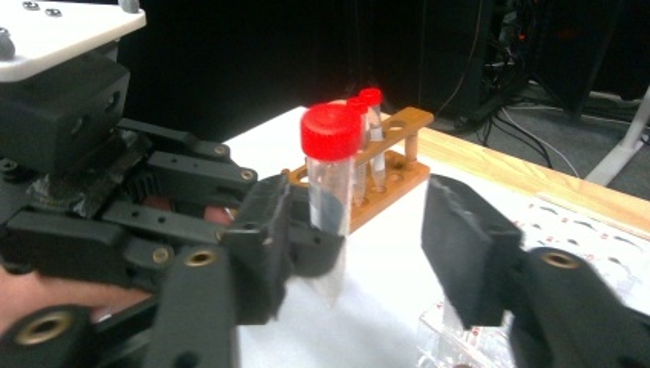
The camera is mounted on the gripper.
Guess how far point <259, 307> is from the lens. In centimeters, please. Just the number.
7.8

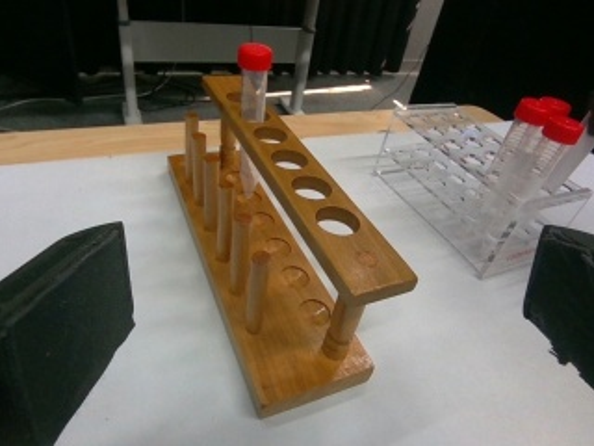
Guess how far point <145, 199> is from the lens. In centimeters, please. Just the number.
32.7

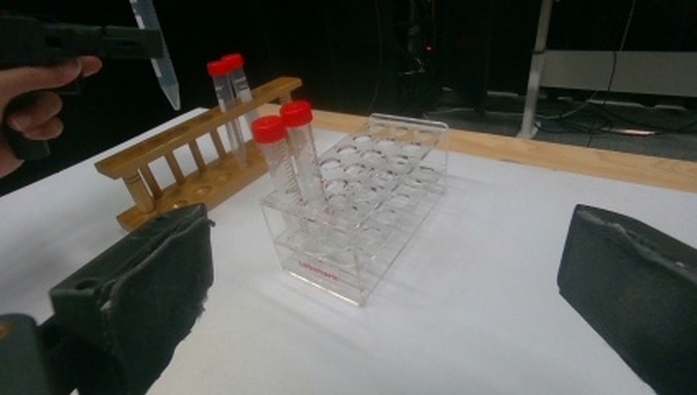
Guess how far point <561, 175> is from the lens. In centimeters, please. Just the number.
35.1

